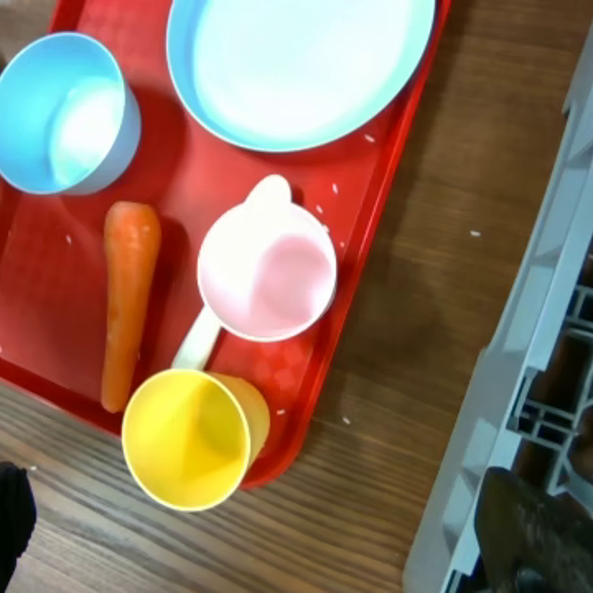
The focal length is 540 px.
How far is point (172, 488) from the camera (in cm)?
30.3
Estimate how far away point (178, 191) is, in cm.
39.7
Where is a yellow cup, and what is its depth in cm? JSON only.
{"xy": [196, 412], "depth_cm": 35.4}
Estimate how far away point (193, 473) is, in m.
0.325
